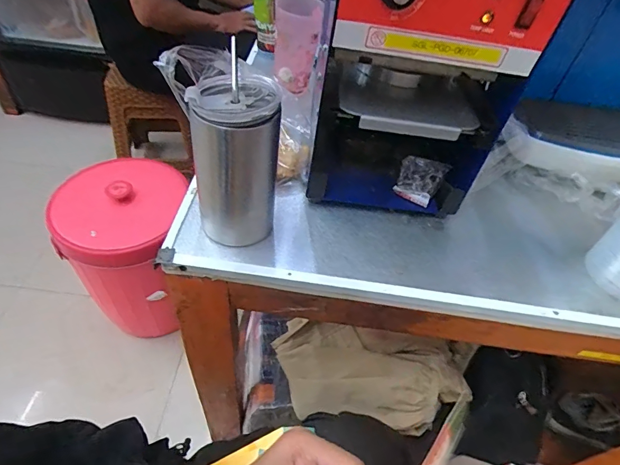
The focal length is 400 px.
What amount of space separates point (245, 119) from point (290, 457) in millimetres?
270

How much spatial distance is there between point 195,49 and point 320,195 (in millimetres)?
247

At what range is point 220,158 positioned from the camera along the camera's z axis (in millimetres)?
403

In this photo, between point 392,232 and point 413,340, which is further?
point 413,340

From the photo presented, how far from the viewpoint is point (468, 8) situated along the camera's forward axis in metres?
0.349

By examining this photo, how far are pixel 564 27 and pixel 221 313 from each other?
22.62 inches

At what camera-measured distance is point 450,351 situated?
83.2 cm

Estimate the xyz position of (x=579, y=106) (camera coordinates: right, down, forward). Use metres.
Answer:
(0.416, -0.195, 0.625)

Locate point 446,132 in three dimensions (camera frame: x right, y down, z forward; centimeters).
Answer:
(14.9, -10.9, 44.2)

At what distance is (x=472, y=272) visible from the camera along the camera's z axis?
1.619ft

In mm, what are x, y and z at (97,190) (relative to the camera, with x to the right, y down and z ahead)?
(-558, -110, 1061)

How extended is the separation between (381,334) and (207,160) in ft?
1.538

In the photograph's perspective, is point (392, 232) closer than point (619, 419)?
Yes

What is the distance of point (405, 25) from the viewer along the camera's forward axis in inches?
14.40

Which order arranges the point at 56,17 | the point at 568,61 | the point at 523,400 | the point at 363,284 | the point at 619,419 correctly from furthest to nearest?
the point at 56,17
the point at 619,419
the point at 523,400
the point at 568,61
the point at 363,284

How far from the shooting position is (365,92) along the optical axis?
20.81 inches

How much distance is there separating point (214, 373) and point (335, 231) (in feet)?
1.205

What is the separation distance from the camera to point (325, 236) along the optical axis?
49.9 centimetres

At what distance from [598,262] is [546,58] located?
28.2 centimetres

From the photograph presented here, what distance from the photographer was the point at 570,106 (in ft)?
2.051

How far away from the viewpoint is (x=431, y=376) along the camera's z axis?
697 millimetres

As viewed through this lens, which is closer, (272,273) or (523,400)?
(272,273)

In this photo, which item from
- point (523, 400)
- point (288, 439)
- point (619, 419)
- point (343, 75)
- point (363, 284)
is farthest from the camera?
point (619, 419)
